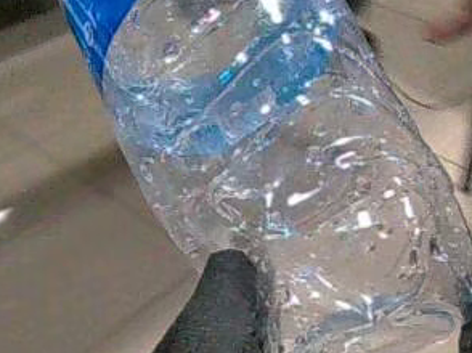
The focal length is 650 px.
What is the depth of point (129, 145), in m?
0.119
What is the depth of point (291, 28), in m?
0.112
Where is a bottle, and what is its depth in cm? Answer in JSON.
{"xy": [272, 145], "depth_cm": 10.7}
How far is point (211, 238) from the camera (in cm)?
11.0
